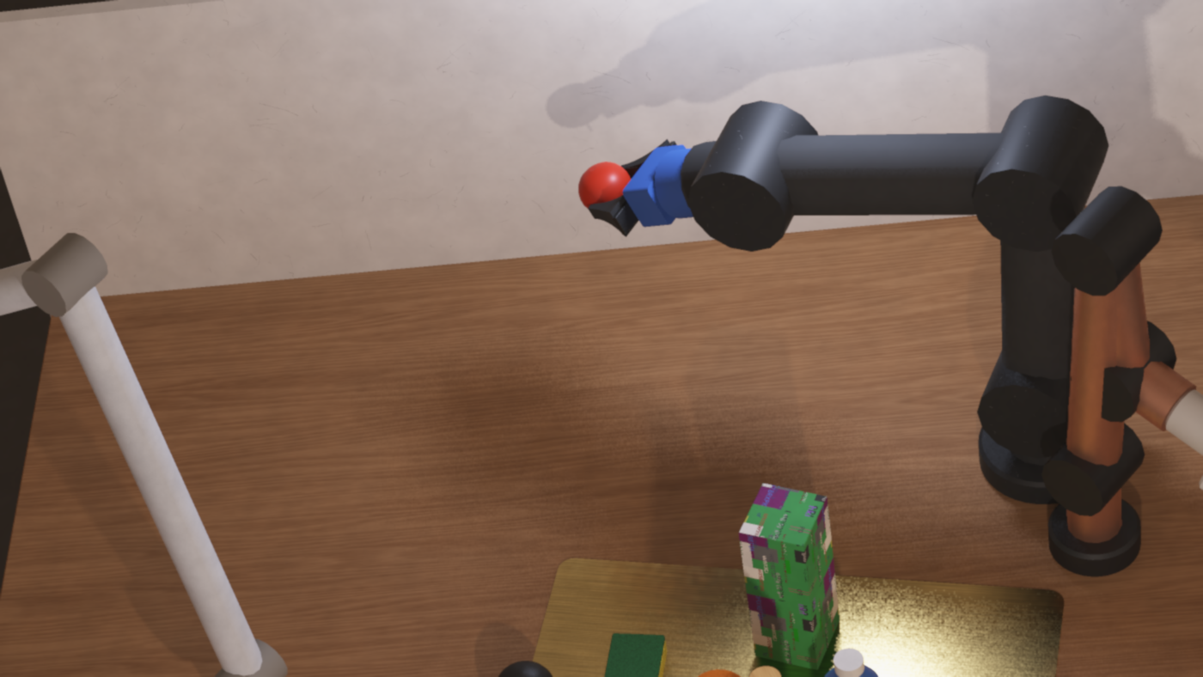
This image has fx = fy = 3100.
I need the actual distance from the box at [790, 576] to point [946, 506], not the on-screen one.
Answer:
approx. 0.31 m
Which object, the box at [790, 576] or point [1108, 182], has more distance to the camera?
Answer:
point [1108, 182]
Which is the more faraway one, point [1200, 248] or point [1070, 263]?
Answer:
point [1200, 248]
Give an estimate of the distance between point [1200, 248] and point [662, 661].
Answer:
approx. 0.88 m
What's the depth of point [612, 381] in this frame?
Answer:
approx. 3.62 m
